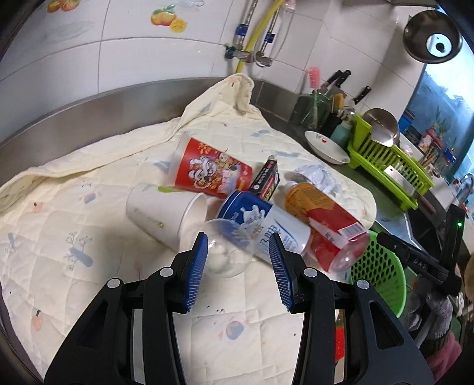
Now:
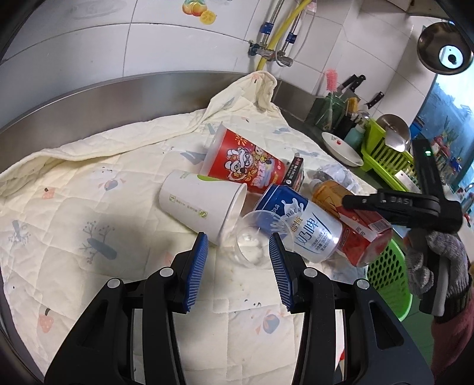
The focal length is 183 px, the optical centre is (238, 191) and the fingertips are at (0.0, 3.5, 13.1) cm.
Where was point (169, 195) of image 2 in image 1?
[133, 208]
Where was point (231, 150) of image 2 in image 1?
[193, 160]
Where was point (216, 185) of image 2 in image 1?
[173, 197]
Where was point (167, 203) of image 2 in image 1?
[133, 214]
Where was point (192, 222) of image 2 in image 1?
[154, 232]
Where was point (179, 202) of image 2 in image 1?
[141, 213]
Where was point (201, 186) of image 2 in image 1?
[160, 198]
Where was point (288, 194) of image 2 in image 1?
[250, 200]
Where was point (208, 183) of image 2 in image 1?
[166, 195]
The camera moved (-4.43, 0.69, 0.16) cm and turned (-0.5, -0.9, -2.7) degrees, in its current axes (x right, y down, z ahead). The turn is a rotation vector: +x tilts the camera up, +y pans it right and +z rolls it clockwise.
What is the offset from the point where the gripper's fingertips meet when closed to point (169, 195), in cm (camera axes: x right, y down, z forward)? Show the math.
Match in image 1: (133, 208)
Lens distortion: too large to triangulate
Depth by eye ≈ 18.5 cm
Right of the camera ≈ -7.4 cm
Down from the camera ≈ 0.5 cm
From the fingertips = (right, down, depth) − fingertips = (-7.4, 0.5, 18.5) − (0.0, 3.5, 13.1) = (-7.4, -3.0, 5.4) cm
Between the fingers? no
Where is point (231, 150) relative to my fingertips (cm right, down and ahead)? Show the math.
Match in image 1: (193, 160)
Lens distortion: small
Corrected for the turn = (193, 160) rotated by (0.5, 0.9, 2.7) degrees = (198, 156)
Parallax in x = 198 − 231 = -33 px
Pixels from centre = 198 − 238 = -40 px
Depth = (focal length × move right − pixels from centre × move ahead) ÷ parallax = (183 × (-4.43) − (-40) × 0.16) ÷ (-33) = (-810.69 − (-6.4)) ÷ (-33) = -804.29 ÷ (-33) = 24.4 cm
Right of the camera = (x − centre x) × depth ÷ focal length = (231 − 238) × 24.4 ÷ 183 = -0.9 cm
Down from the camera = (y − centre y) × depth ÷ focal length = (150 − 191) × 24.4 ÷ 183 = -5.5 cm
From the fingertips = (right, down, depth) − fingertips = (-0.9, -5.5, 24.4) − (0.0, 3.5, 13.1) = (-0.9, -9.0, 11.3) cm
Between the fingers? no
